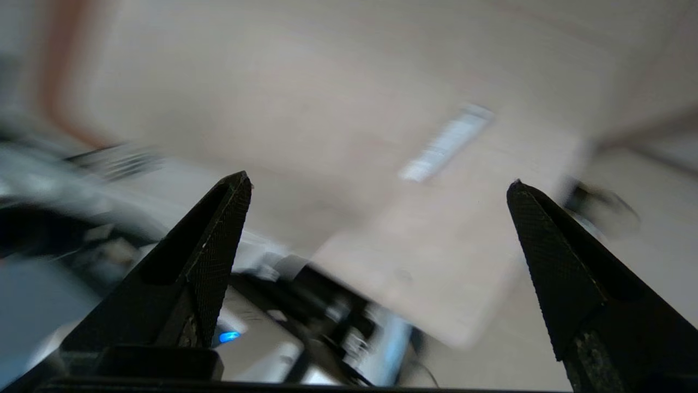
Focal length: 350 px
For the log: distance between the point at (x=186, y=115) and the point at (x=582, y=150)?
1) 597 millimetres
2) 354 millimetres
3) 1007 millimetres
2
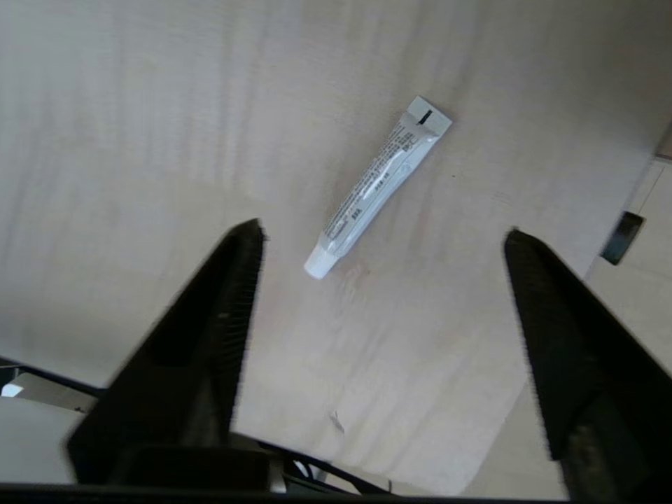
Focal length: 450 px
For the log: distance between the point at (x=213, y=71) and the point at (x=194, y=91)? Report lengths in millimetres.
11 millimetres.
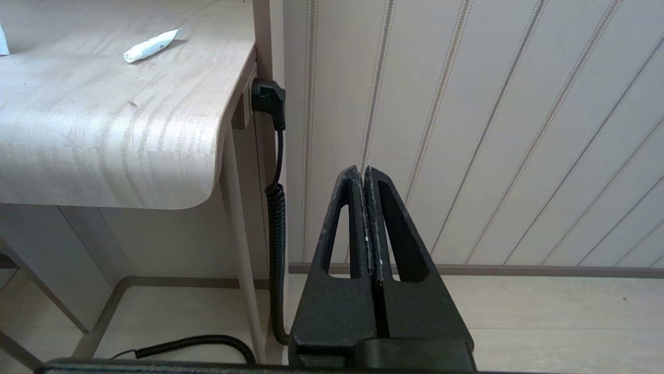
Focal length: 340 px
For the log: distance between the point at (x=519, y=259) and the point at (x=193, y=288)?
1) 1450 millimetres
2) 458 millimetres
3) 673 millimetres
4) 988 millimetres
4
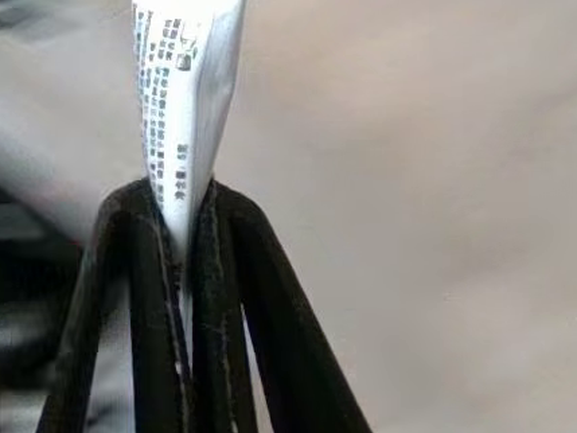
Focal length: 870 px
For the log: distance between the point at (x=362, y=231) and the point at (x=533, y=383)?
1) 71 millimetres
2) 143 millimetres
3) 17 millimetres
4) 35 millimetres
1
